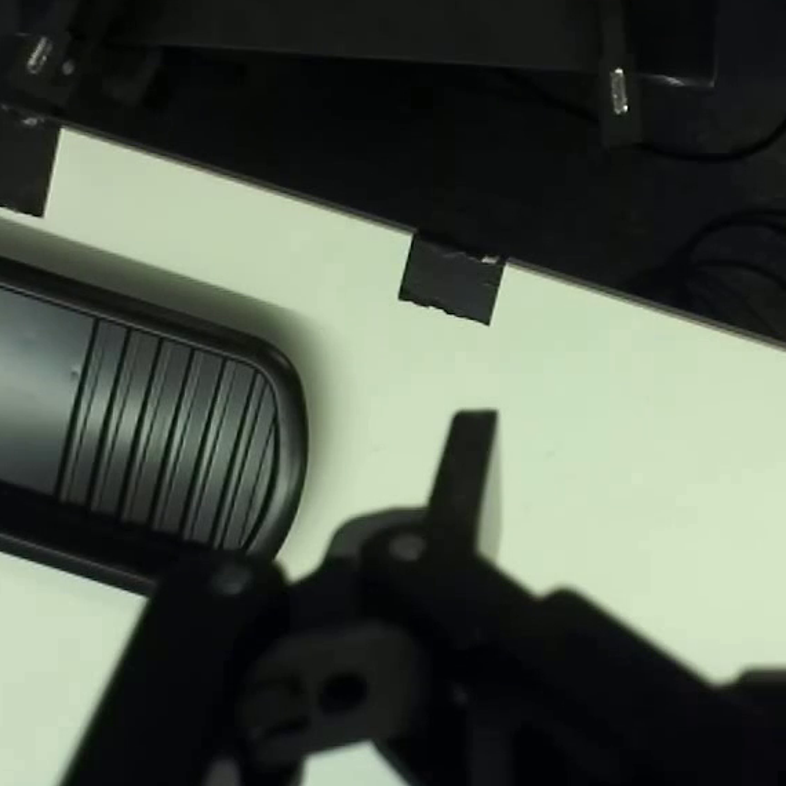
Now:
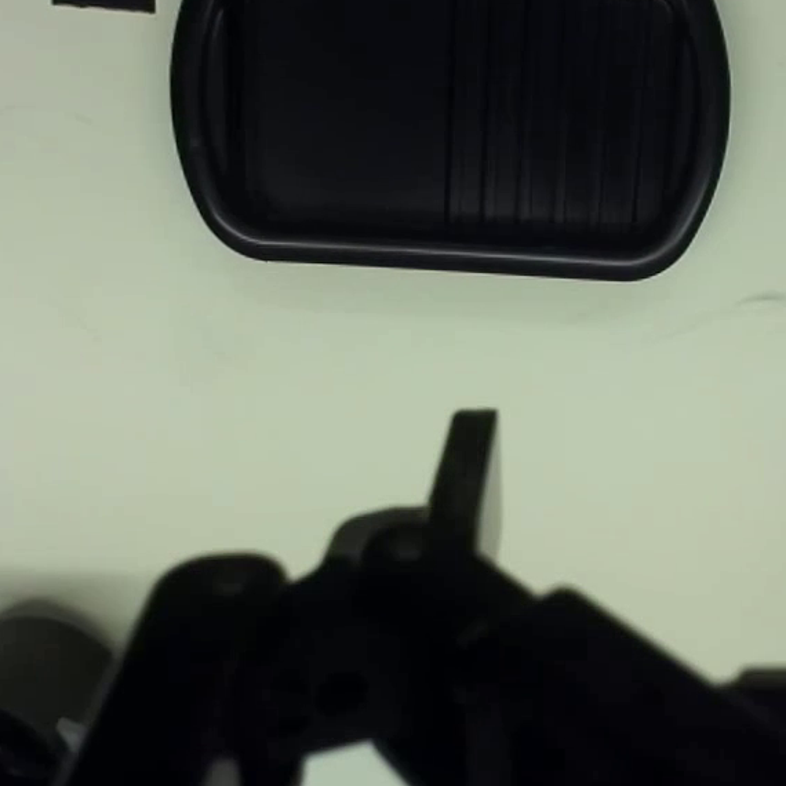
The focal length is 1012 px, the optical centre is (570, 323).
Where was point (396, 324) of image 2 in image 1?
out of view
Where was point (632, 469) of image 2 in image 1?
hidden
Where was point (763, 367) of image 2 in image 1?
hidden
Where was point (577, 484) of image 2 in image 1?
hidden
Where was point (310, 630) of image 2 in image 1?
on the gripper
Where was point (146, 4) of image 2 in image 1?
out of view
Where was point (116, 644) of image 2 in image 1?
out of view
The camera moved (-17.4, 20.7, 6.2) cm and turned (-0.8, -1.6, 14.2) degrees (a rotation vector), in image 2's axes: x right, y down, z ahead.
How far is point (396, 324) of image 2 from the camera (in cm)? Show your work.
In image 1: out of view, so can't triangulate
Depth by eye: about 51.9 cm
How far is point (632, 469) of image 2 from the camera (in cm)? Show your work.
In image 1: hidden, so can't triangulate
Depth by eye: about 53.4 cm
